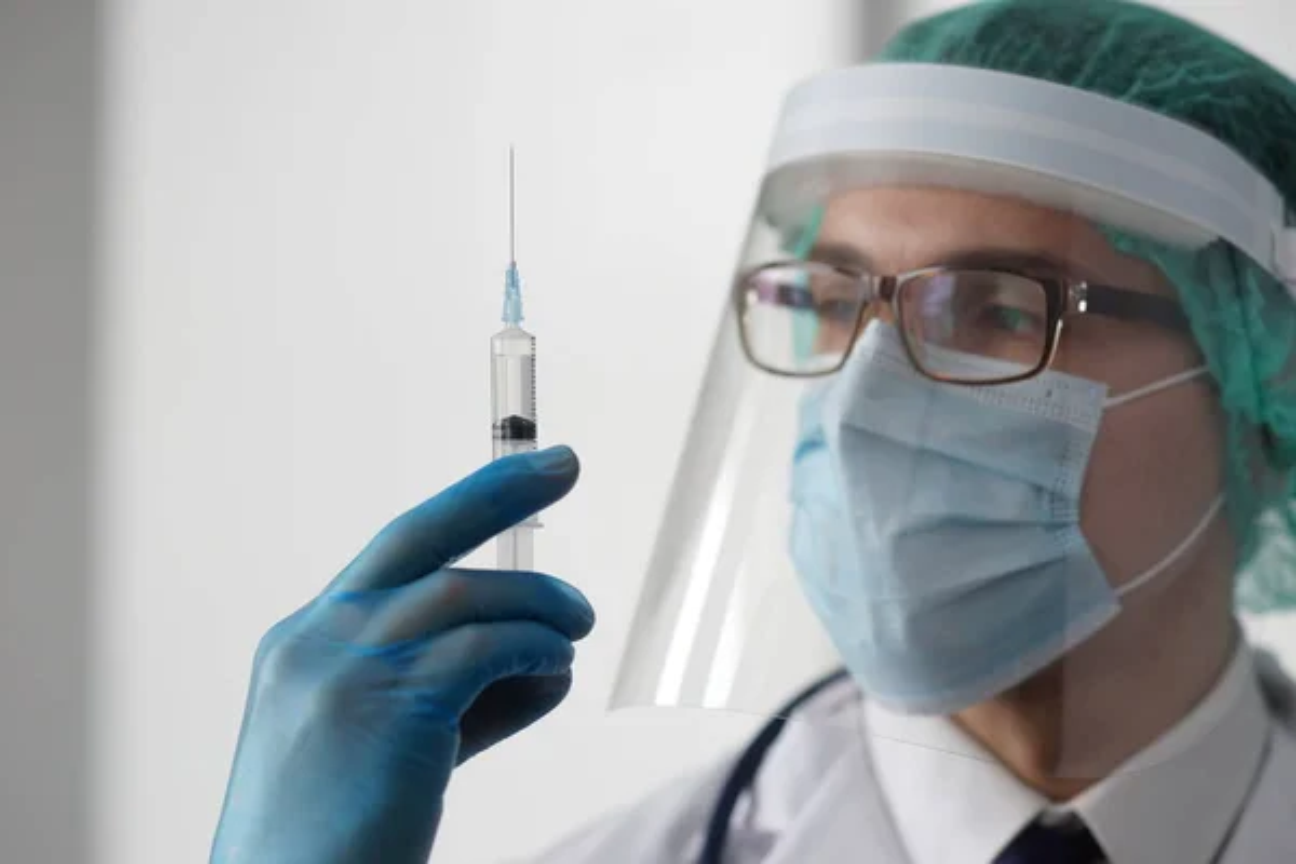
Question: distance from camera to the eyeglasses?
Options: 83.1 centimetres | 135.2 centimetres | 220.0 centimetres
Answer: 83.1 centimetres

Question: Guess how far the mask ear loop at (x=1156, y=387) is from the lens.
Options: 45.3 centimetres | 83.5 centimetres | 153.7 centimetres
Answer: 83.5 centimetres

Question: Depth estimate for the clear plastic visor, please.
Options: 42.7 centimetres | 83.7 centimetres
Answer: 83.7 centimetres

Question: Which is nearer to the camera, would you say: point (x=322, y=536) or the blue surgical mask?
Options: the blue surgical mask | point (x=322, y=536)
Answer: the blue surgical mask

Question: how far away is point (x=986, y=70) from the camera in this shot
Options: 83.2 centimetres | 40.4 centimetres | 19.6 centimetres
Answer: 83.2 centimetres

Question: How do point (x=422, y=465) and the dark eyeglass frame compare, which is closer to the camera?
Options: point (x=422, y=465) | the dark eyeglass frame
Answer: the dark eyeglass frame

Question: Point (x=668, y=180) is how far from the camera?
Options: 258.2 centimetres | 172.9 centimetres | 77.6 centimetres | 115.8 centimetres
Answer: 115.8 centimetres

